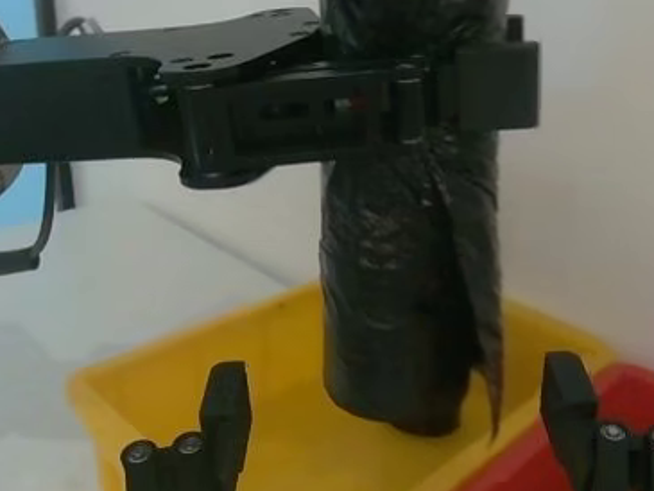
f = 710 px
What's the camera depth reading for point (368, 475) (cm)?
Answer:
38.9 cm
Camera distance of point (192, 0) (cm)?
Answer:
62.4 cm
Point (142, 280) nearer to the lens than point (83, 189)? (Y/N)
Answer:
Y
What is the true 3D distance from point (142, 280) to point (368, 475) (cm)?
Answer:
29.7 cm
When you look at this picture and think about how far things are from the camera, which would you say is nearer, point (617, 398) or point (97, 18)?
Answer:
point (617, 398)
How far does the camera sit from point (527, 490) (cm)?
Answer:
31.5 cm
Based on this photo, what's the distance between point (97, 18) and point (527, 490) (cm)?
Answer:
66.7 cm
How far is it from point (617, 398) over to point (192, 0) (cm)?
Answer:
48.0 cm
